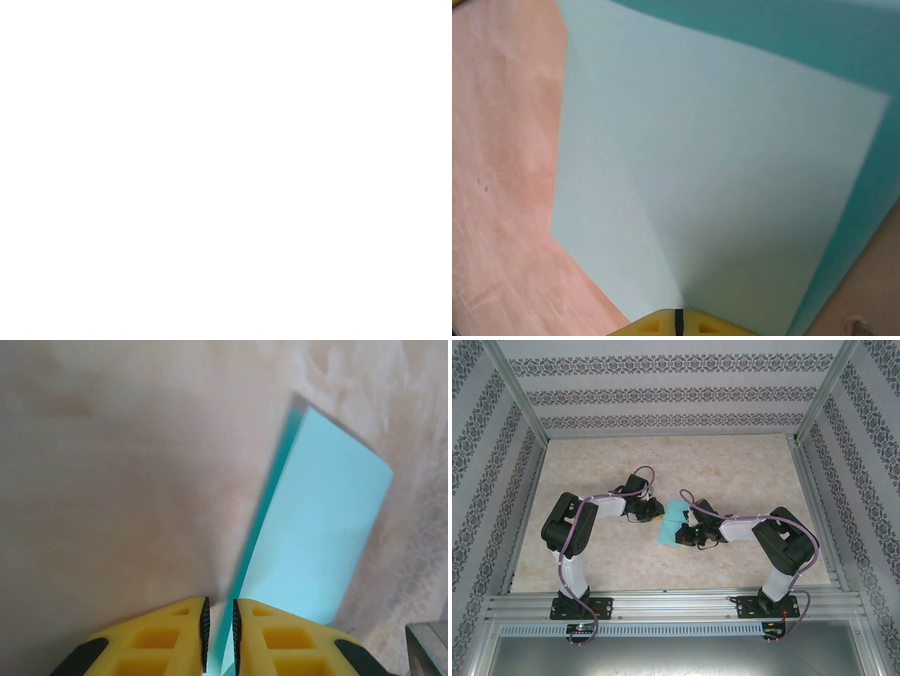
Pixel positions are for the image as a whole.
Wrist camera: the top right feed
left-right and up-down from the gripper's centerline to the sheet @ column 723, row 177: right: 9 millimetres, up: 44 millimetres
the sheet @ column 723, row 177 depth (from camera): 75 millimetres
